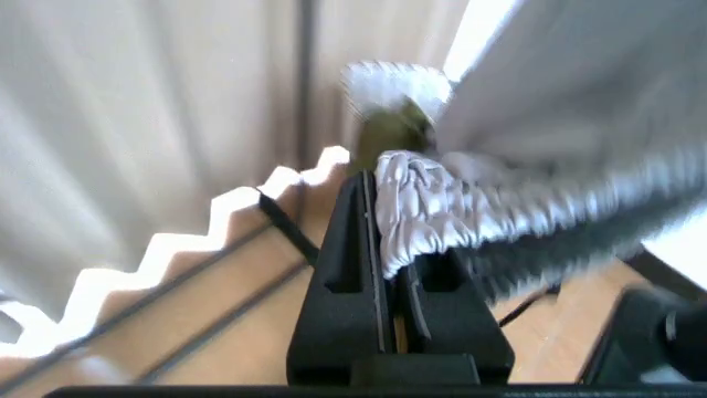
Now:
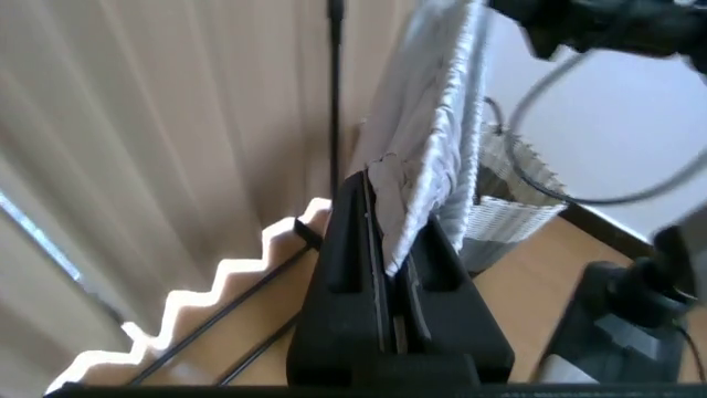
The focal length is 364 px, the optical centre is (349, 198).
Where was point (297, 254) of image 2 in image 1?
[254, 232]
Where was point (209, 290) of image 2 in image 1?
[137, 268]
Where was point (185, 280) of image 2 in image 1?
[105, 256]
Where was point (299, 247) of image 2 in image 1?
[259, 224]
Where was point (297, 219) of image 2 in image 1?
[261, 192]
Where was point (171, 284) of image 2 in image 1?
[85, 260]
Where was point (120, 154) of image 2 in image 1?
out of view
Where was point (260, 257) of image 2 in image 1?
[206, 232]
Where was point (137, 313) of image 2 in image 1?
[32, 294]
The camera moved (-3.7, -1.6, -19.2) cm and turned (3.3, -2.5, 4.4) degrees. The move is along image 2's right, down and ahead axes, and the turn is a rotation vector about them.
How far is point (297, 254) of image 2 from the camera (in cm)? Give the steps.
In image 1: (254, 232)
Lens distortion: small
Corrected for the turn = (254, 232) rotated by (-3.3, 2.5, -4.4) degrees = (274, 259)
Disparity in x = 274 − 297 = -23 px
Pixels from centre = 274 − 349 = -75 px
Depth = (focal length × move right − pixels from centre × move ahead) ÷ disparity = (364 × (-3.7) − (-75) × (-19.2)) ÷ (-23) = (-1346.8 − 1440) ÷ (-23) = -2786.8 ÷ (-23) = 121.2 cm
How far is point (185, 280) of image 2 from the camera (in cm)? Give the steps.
In image 1: (105, 256)
Lens distortion: small
Corrected for the turn = (105, 256) rotated by (-3.3, 2.5, -4.4) degrees = (130, 294)
Disparity in x = 130 − 185 = -55 px
Pixels from centre = 130 − 349 = -219 px
Depth = (focal length × move right − pixels from centre × move ahead) ÷ disparity = (364 × (-3.7) − (-219) × (-19.2)) ÷ (-55) = (-1346.8 − 4204.8) ÷ (-55) = -5551.6 ÷ (-55) = 100.9 cm
